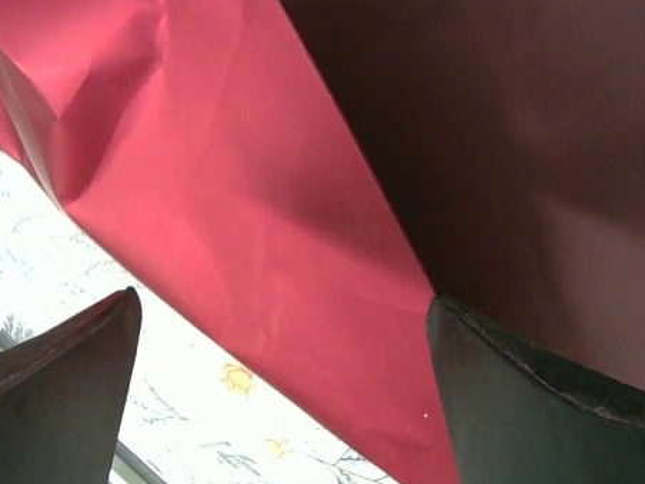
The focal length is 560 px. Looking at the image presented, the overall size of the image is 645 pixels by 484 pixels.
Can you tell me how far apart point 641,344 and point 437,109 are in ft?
0.320

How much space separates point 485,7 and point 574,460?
0.139 metres

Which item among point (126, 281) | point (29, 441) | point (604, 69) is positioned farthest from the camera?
point (126, 281)

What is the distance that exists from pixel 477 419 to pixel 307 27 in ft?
0.478

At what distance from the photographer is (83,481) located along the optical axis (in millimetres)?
106

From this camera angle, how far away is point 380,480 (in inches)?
9.68

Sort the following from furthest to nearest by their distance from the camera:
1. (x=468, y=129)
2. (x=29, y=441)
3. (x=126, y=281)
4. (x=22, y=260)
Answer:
(x=22, y=260)
(x=126, y=281)
(x=468, y=129)
(x=29, y=441)

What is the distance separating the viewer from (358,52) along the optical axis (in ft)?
0.634

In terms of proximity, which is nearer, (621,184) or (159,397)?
(621,184)

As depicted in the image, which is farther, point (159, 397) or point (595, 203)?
point (159, 397)

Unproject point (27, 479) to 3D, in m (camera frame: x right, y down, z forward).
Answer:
(-0.045, 0.037, 0.084)

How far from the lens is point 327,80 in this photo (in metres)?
0.202

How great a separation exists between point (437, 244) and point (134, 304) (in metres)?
0.108

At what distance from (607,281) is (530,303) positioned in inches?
0.96

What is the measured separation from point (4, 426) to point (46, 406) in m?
0.013

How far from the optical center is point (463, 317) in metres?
0.126

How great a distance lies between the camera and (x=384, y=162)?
201 mm

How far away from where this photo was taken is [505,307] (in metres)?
0.196

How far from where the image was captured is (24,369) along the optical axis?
89 mm

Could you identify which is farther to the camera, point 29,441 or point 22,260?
point 22,260

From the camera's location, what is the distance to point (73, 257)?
30.2cm

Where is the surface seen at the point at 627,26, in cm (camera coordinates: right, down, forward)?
(8.3, -5.9, 15.6)

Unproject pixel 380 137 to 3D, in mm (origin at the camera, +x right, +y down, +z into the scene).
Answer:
(20, -37, 199)
